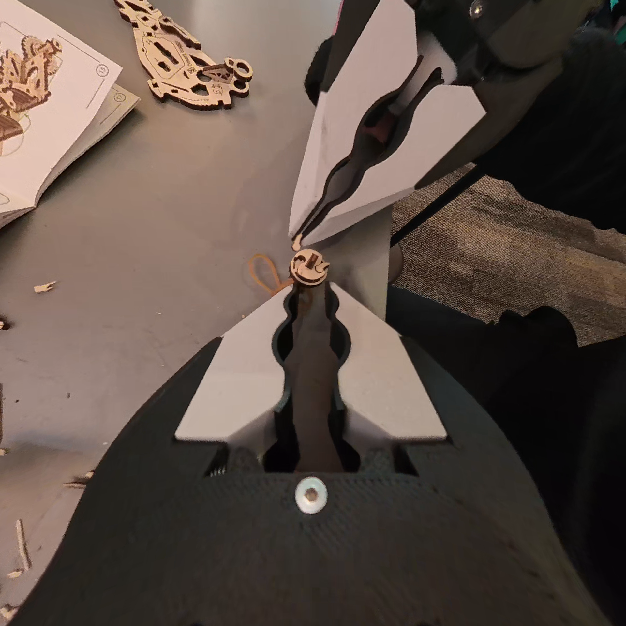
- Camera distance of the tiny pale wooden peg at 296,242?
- 0.138 metres.
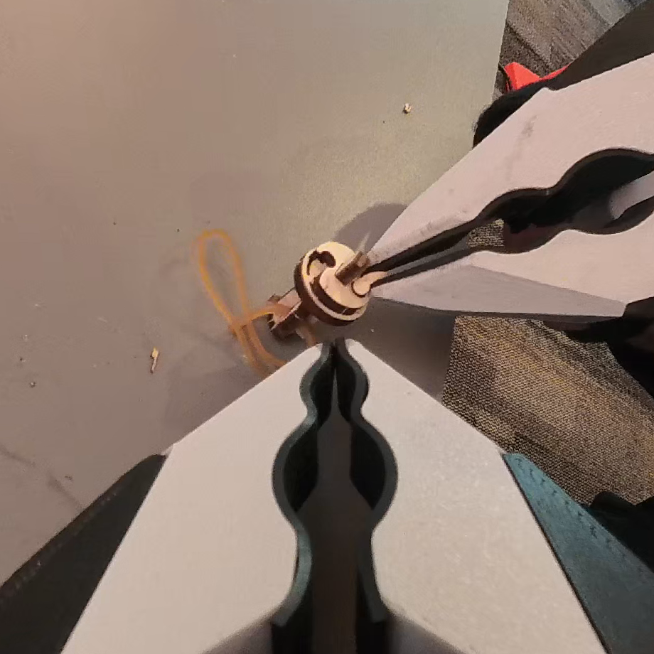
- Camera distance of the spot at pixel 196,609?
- 0.066 metres.
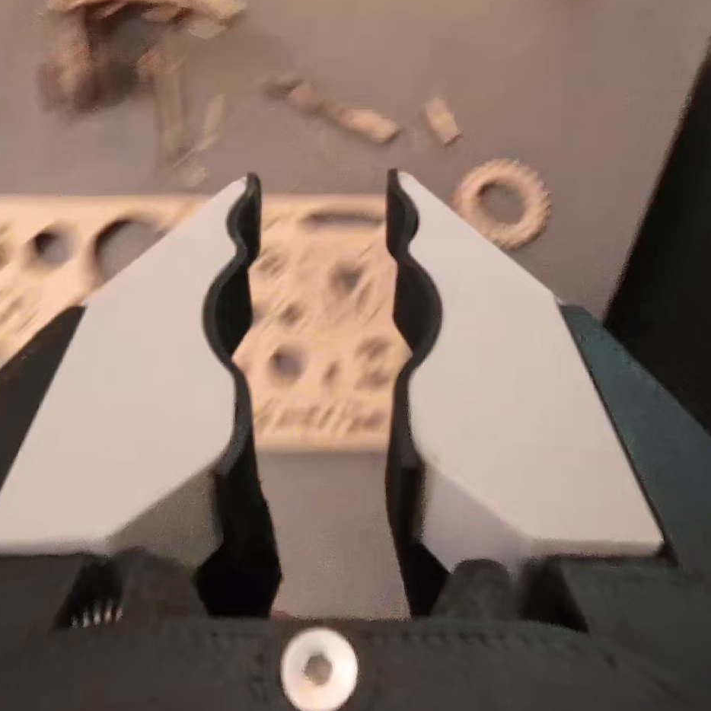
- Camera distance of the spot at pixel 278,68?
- 0.233 metres.
